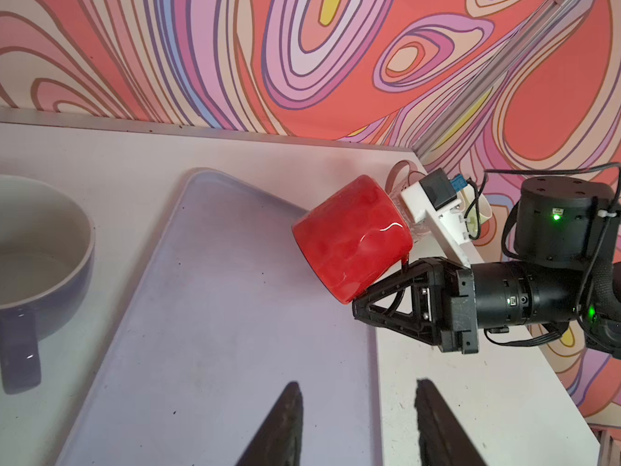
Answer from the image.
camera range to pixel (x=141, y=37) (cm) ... 36.7
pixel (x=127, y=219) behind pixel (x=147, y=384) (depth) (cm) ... 6.7
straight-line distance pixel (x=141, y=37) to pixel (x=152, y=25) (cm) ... 1.7
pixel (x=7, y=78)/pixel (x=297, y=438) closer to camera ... pixel (x=297, y=438)
